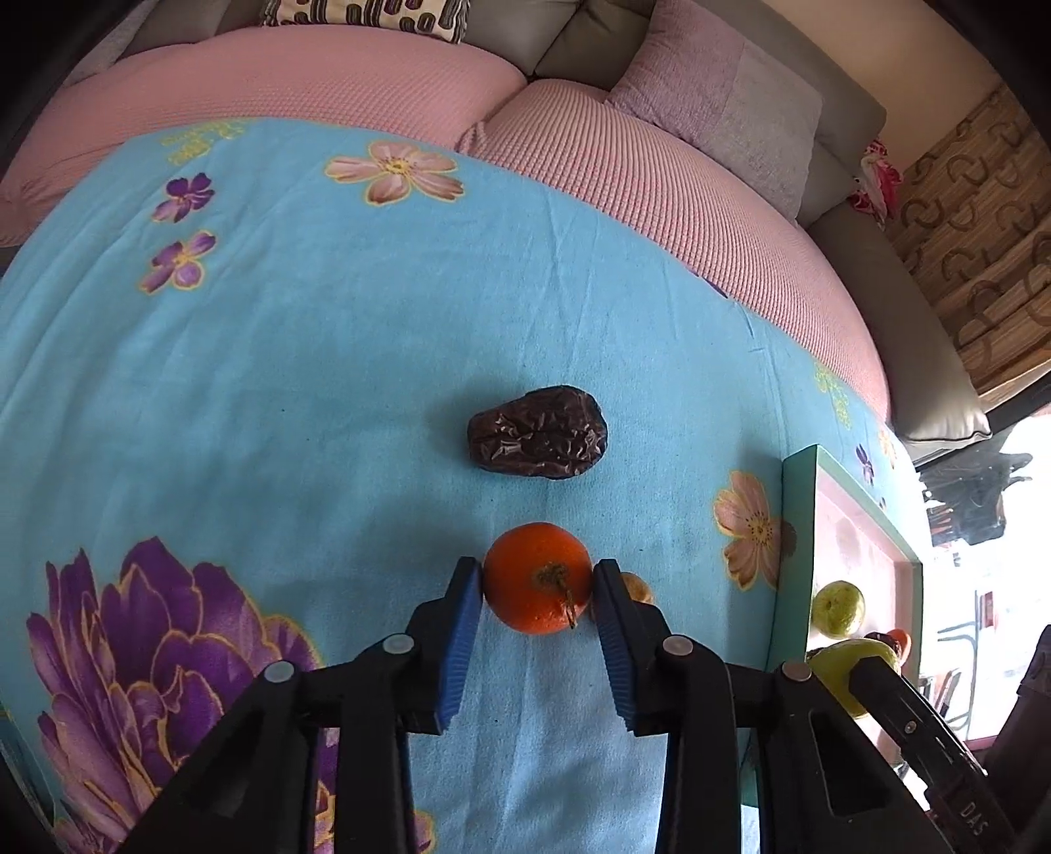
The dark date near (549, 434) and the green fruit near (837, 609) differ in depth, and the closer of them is the dark date.
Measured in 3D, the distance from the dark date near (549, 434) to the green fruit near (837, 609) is 21.0 centimeters.
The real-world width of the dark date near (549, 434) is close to 3.3 centimeters.
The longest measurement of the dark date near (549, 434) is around 5.4 centimeters.
